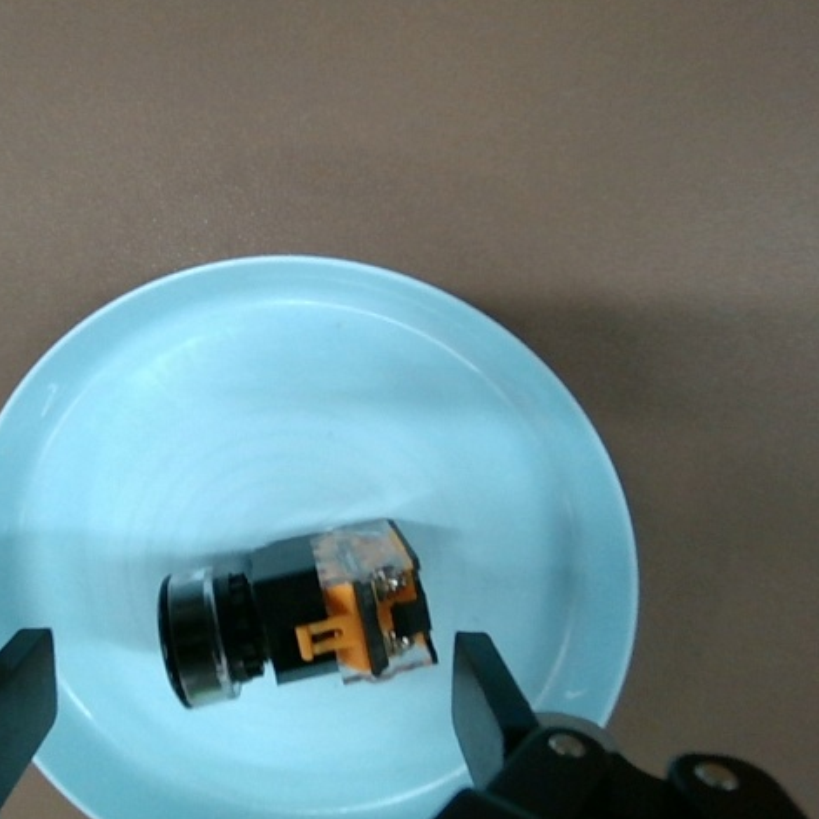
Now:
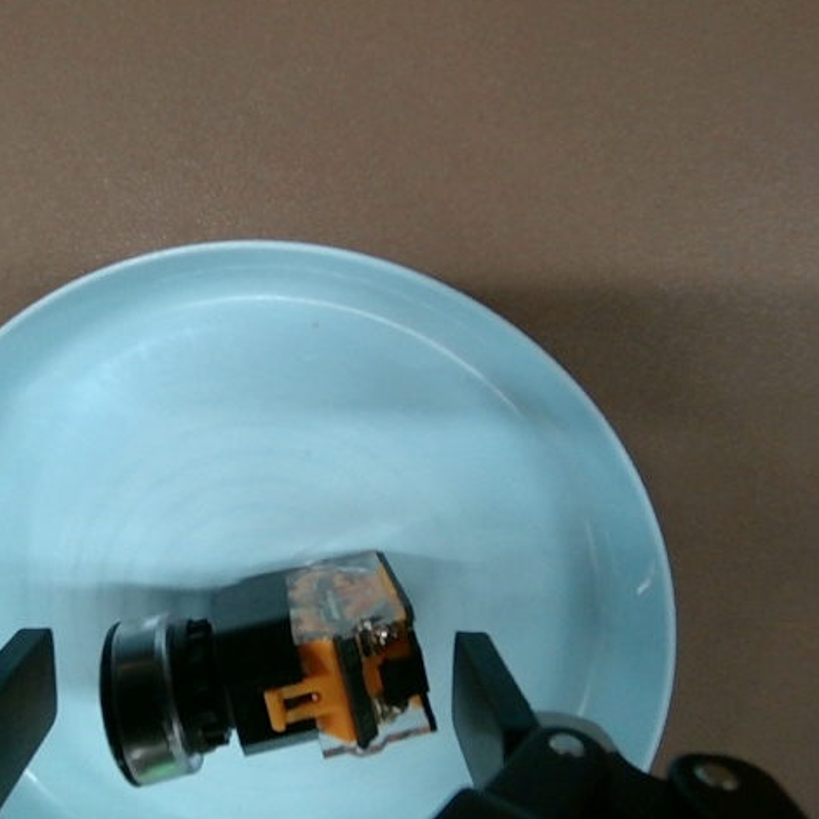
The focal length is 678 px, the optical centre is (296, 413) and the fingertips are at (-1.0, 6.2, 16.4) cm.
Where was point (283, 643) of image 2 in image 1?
[311, 588]
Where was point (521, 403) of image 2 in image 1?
[512, 395]
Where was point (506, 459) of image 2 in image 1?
[499, 442]
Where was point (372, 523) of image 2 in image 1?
[384, 495]
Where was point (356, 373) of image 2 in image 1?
[372, 367]
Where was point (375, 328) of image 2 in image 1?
[389, 329]
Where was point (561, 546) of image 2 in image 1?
[545, 517]
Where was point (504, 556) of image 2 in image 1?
[496, 524]
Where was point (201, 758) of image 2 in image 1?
[240, 687]
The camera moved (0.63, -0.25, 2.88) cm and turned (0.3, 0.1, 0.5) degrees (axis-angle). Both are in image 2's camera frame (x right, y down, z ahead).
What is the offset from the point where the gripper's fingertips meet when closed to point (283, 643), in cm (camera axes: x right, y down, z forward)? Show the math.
In image 1: (311, 588)
Lens distortion: small
Corrected for the turn = (311, 588) rotated by (-0.3, -0.1, -0.5) degrees = (311, 592)
Disparity in y = 592 - 643 = -51 px
Pixels from centre = 592 - 413 = 179 px
Depth = (focal length * move down - pixels from centre * move ahead) / disparity = (678 * (-0.25) - 179 * 2.88) / (-51) = (-169.5 - 515.52) / (-51) = -685.02 / (-51) = 13.4 cm
Right of the camera = (x - centre x) * depth / focal length = (283 - 296) * 13.4 / 678 = -0.3 cm
Down from the camera = (y - centre y) * depth / focal length = (643 - 413) * 13.4 / 678 = 4.5 cm
From the fingertips = (right, down, depth) - fingertips = (-0.3, 4.5, 13.4) - (-1.0, 6.2, 16.4) = (0.7, -1.7, -3.0) cm
Between the fingers? no
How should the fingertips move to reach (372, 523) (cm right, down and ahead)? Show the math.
In image 1: (384, 495)
Lens distortion: small
Corrected for the turn = (384, 495) rotated by (-0.3, -0.1, -0.5) degrees = (384, 498)
Disparity in y = 498 - 523 = -25 px
Pixels from centre = 498 - 413 = 85 px
Depth = (focal length * move down - pixels from centre * move ahead) / disparity = (678 * (-0.25) - 85 * 2.88) / (-25) = (-169.5 - 244.8) / (-25) = -414.3 / (-25) = 16.6 cm
Right of the camera = (x - centre x) * depth / focal length = (372 - 296) * 16.6 / 678 = 1.9 cm
Down from the camera = (y - centre y) * depth / focal length = (523 - 413) * 16.6 / 678 = 2.7 cm
From the fingertips = (right, down, depth) - fingertips = (1.9, 2.7, 16.6) - (-1.0, 6.2, 16.4) = (2.9, -3.5, 0.2) cm
Between the fingers? no
